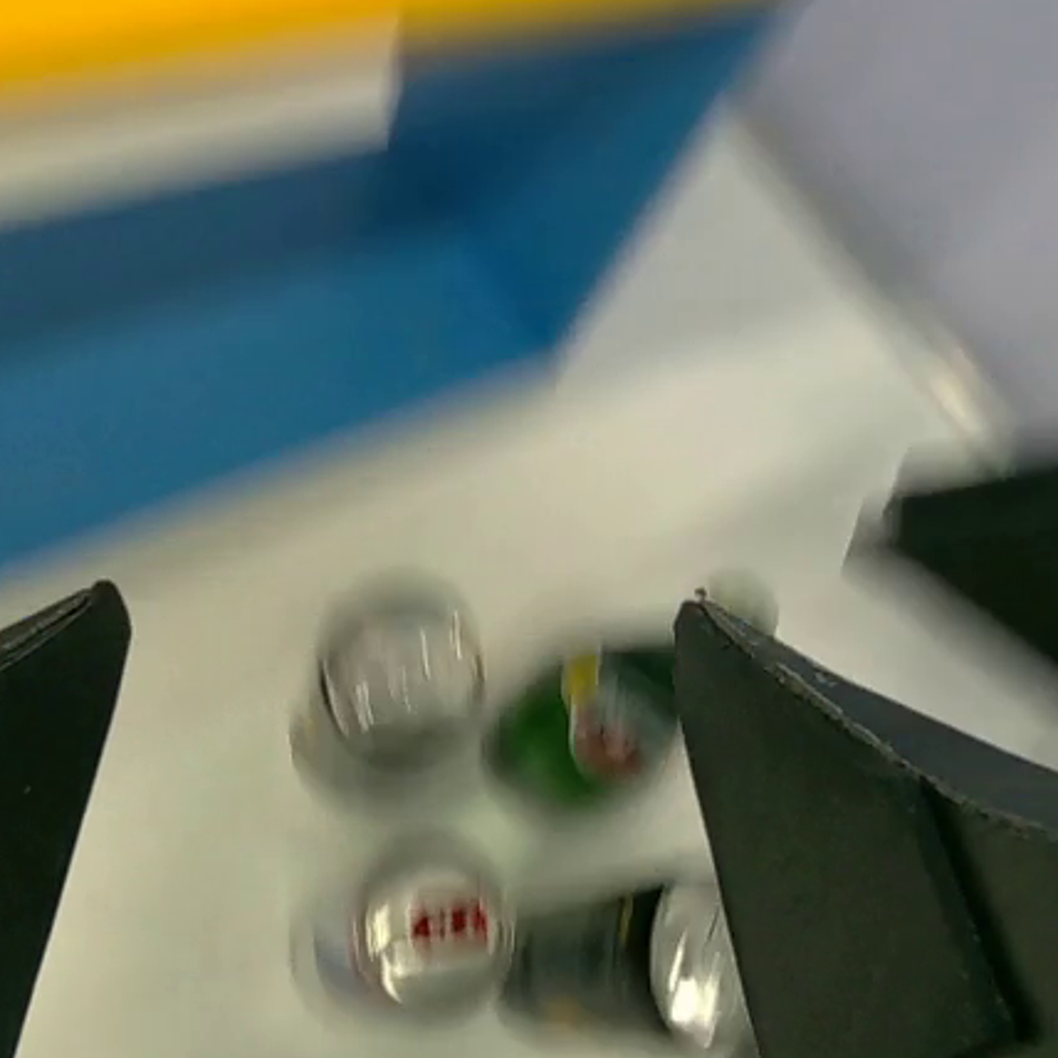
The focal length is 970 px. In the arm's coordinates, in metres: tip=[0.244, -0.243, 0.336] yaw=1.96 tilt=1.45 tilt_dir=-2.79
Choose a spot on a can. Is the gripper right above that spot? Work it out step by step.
Can: at (639, 965)
Where the gripper would land: (195, 926)
Gap right in the image ≈ 0.130 m
Gap up in the image ≈ -0.024 m
Image right, in the arm's axes = (cos(yaw), sin(yaw)) = (cos(1.96), sin(1.96)) = (-0.379, 0.925)
Image up, in the arm's axes = (-sin(yaw), cos(yaw)) = (-0.925, -0.379)
Move = gap right × image right + gap up × image up = 0.130 × (-0.379, 0.925) + (-0.024) × (-0.925, -0.379) = (-0.027, 0.129) m
Target = tip + move = (0.244, -0.243) + (-0.027, 0.129) = (0.217, -0.114) m
Distance to move = √((-0.027)² + 0.129²) = 0.132 m
Lined up (within 0.02 m)? 0.132 ≥ 0.02, so no
